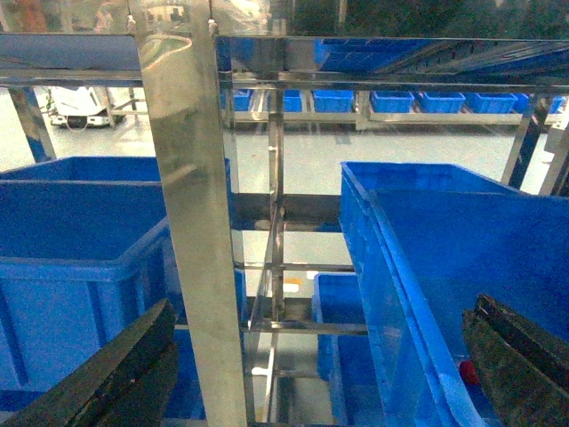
Operator: Range to the shelf post at pixel (191, 223)? Measure in millimetres. A rough figure will do. Don't use digits.
Robot: two hundred thirteen millimetres
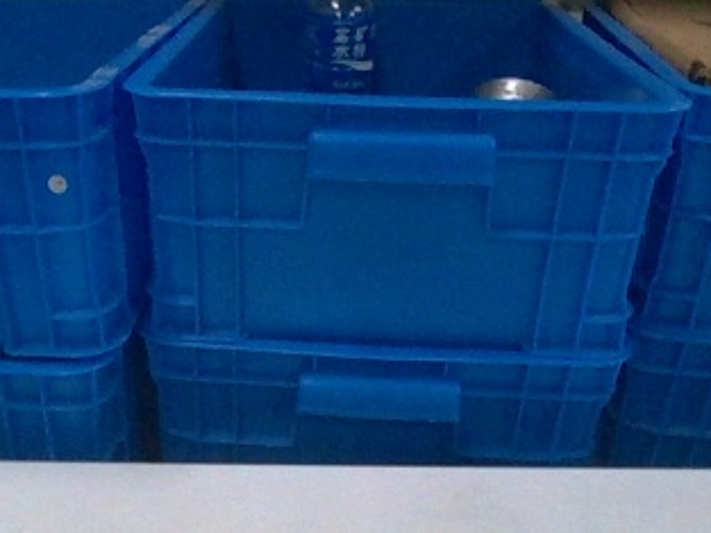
Operator: Range to pixel (266, 470)? Measure in millimetres. A rough figure will do. Don't use digits.
Robot: five hundred forty-eight millimetres
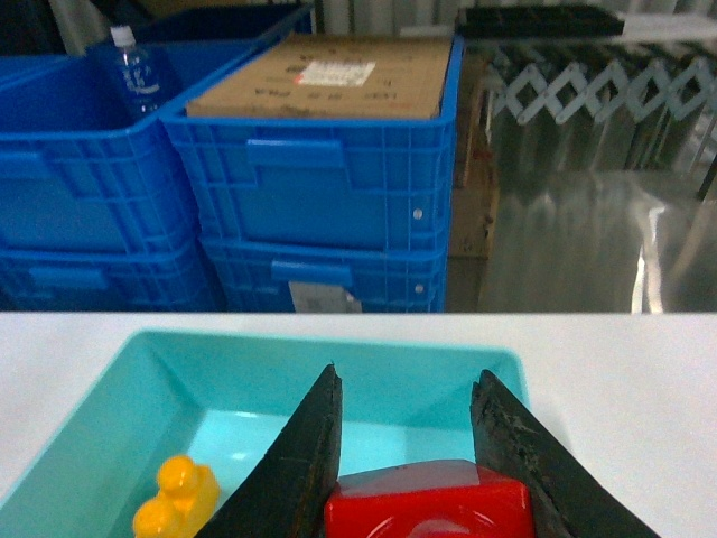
Operator: Range to the scissor lattice at pixel (583, 91)? Measure in millimetres. A rough figure will do. Don't use digits.
Robot: one thousand two hundred sixty-eight millimetres
